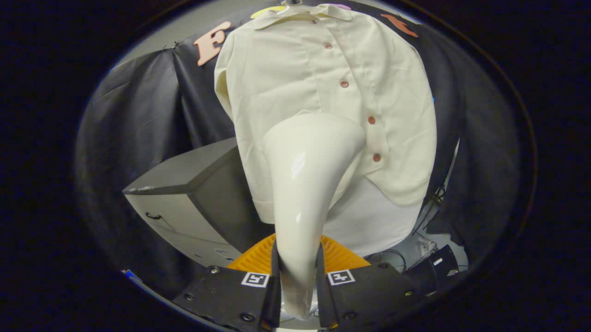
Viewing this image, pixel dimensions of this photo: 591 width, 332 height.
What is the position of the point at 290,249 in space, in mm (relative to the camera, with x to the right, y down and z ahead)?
(-7, 65, 98)

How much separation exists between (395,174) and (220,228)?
0.353 m

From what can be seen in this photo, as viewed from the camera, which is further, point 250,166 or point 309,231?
point 250,166

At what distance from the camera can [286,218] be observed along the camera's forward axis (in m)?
0.104

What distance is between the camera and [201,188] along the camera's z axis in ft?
0.667

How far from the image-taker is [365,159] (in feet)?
0.847

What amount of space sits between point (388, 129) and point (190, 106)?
0.826 metres

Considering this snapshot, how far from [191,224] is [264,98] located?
310 millimetres

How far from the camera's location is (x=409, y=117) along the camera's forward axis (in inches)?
8.30

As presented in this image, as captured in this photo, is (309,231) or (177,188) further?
(177,188)

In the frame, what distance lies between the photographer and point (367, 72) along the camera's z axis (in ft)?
0.620

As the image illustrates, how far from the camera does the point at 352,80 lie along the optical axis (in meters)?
0.198

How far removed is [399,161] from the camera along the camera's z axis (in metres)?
0.246

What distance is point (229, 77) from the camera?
216 mm

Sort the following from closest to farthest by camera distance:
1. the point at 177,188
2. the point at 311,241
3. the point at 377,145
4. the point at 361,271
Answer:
the point at 361,271 → the point at 311,241 → the point at 177,188 → the point at 377,145

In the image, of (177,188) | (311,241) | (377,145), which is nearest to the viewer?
(311,241)

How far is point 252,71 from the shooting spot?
0.207 meters

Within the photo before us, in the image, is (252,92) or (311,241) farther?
(252,92)

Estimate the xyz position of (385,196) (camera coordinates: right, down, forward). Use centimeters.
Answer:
(18.2, 6.0, 28.3)

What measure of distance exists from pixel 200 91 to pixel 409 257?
172.5 centimetres

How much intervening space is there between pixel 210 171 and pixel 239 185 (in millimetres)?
95

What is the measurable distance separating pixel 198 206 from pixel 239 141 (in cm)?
15.5

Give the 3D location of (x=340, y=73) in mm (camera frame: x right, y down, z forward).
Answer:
(69, -190, 196)
